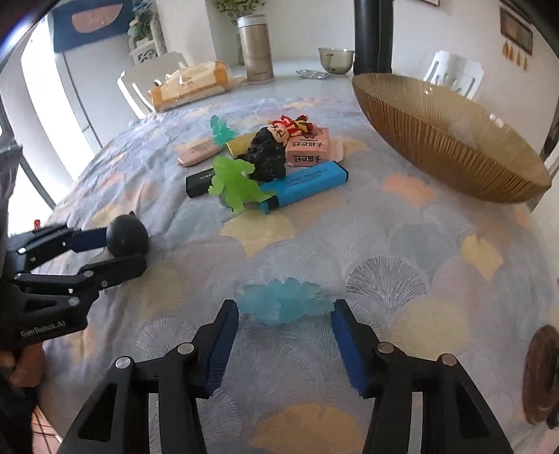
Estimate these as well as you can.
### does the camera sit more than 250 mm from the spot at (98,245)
no

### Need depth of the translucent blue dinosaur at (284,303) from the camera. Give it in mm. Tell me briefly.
Maybe 106 mm.

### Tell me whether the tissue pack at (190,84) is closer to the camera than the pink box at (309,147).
no

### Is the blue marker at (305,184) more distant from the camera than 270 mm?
no

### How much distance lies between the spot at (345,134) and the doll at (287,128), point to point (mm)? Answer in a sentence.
They're about 83 mm apart.

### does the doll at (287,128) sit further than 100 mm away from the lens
yes

